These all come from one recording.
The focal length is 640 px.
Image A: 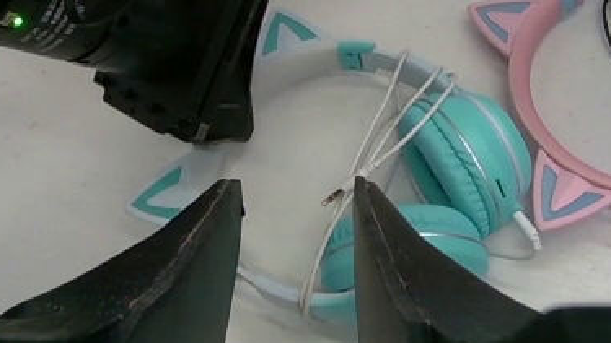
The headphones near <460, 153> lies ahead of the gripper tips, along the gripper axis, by 123 millimetres.
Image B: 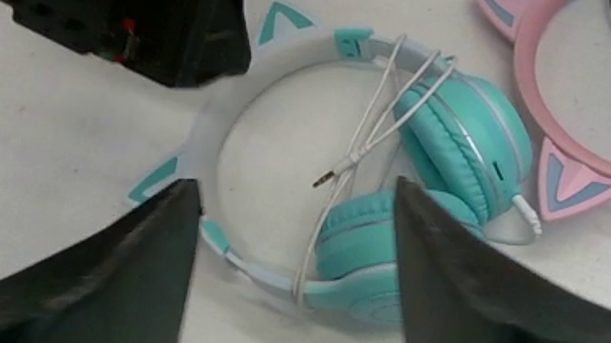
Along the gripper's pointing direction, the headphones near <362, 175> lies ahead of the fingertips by 149 millimetres.
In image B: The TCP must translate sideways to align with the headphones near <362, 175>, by 31 millimetres to the right.
